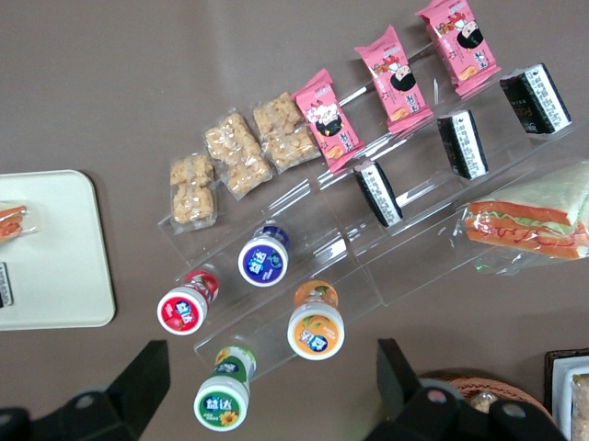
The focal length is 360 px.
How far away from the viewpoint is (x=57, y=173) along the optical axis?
555mm

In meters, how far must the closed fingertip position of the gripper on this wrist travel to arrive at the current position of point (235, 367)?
0.274

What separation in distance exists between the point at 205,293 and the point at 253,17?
388 millimetres

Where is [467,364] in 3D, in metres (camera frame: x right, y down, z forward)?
(0.282, 0.240, 0.588)

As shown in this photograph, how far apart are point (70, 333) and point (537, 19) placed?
878 mm

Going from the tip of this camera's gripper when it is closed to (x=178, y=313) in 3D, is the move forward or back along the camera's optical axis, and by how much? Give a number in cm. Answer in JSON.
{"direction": "forward", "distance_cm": 25.6}

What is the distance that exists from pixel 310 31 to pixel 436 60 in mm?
182

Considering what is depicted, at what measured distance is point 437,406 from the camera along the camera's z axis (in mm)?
91

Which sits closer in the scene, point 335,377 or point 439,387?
point 439,387

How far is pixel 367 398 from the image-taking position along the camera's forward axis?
2.003 ft

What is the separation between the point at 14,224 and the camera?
56.6cm

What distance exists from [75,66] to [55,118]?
8.5cm

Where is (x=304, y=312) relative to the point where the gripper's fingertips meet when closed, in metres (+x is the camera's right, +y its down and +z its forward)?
(0.015, 0.034, 0.182)

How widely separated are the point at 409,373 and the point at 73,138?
61.1 cm

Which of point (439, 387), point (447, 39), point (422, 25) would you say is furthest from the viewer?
point (422, 25)

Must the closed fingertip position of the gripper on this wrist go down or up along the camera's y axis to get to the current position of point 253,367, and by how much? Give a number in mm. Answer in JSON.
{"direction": "down", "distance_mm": 127}

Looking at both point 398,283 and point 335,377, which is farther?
point 335,377

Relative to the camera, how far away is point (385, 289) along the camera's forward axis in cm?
57.0

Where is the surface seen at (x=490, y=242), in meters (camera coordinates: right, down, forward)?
(0.200, 0.022, 0.368)

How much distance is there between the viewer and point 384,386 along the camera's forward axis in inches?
4.92

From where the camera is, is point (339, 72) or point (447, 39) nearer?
point (447, 39)

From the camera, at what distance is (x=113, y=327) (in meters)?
0.610

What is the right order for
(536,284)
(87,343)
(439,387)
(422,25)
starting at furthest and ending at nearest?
(87,343)
(536,284)
(422,25)
(439,387)

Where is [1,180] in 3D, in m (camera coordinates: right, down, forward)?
(-0.478, -0.065, 0.565)

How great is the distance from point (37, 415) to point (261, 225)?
0.560 metres

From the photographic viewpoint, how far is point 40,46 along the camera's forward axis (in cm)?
52.3

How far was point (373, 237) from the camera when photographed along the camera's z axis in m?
0.550
